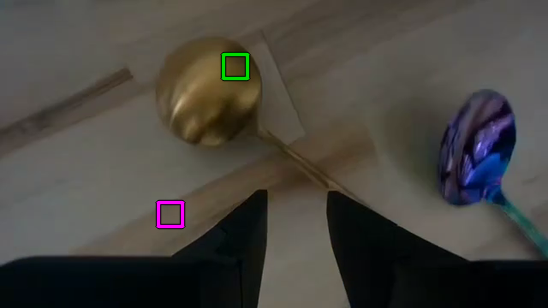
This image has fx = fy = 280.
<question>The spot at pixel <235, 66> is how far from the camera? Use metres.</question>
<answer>roughly 0.099 metres</answer>
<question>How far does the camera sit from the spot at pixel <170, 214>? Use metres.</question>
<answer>roughly 0.118 metres</answer>
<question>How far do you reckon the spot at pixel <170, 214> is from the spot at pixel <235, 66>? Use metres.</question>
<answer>roughly 0.067 metres</answer>
